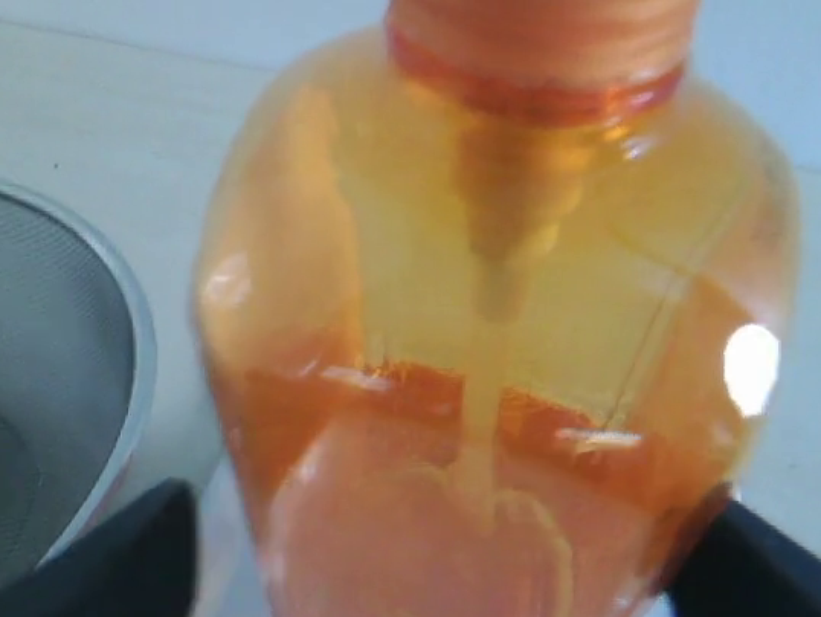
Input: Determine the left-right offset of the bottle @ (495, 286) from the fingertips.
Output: right by 3.3 cm
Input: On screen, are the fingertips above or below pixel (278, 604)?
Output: above
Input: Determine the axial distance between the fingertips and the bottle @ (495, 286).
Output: 26.9 cm
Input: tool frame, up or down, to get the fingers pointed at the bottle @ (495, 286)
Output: down
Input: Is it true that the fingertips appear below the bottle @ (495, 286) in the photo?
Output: yes
